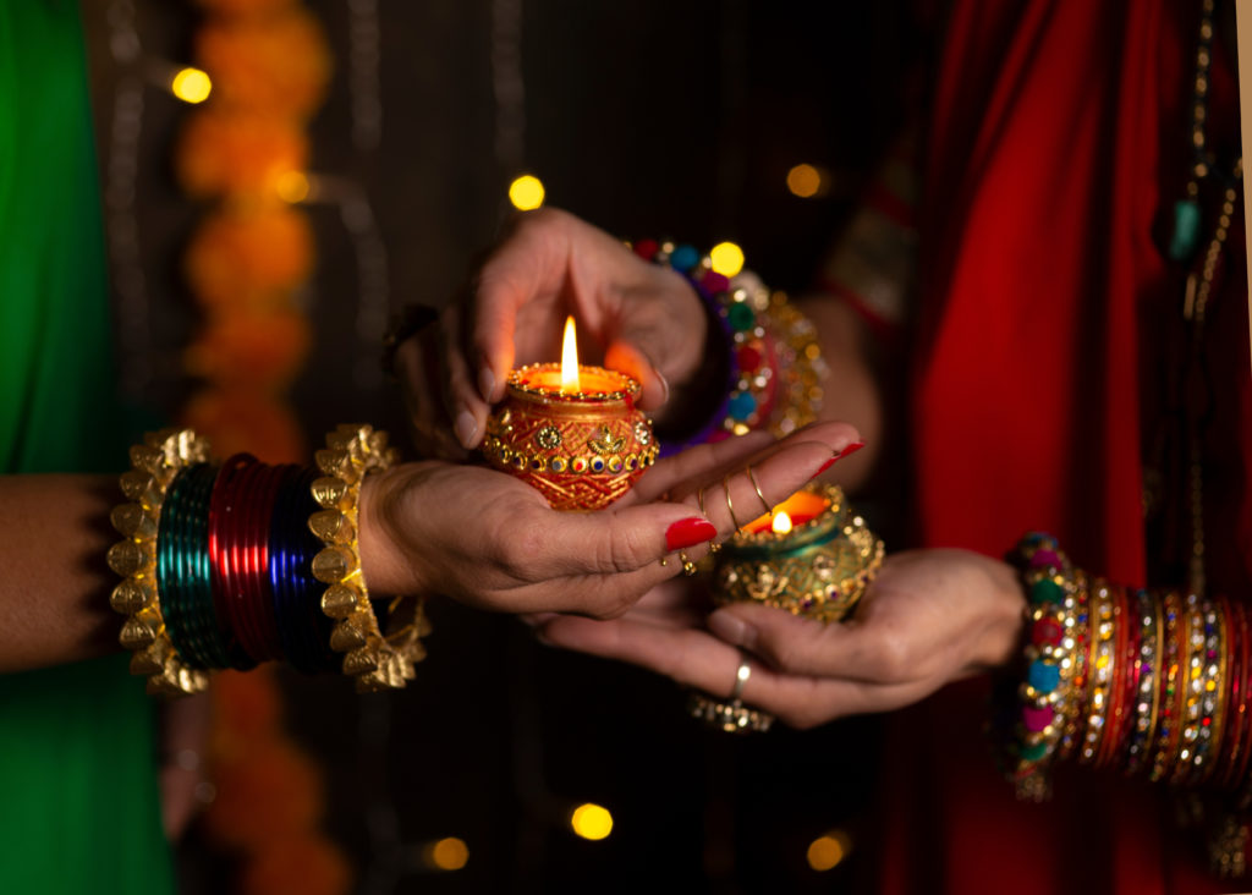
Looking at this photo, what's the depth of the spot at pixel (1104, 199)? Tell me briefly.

About 26.7 inches.

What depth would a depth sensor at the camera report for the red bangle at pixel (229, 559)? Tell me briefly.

Roughly 21.6 inches.

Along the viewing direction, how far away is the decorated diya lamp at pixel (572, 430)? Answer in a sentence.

The camera is 21.1 inches from the decorated diya lamp at pixel (572, 430).

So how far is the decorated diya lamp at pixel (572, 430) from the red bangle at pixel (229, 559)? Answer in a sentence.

I'd say 4.6 inches.

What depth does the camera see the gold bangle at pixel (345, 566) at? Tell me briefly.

Approximately 21.2 inches.

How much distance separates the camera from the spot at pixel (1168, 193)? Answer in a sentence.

Its depth is about 26.1 inches.

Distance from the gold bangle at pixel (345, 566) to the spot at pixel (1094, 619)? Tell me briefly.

10.4 inches

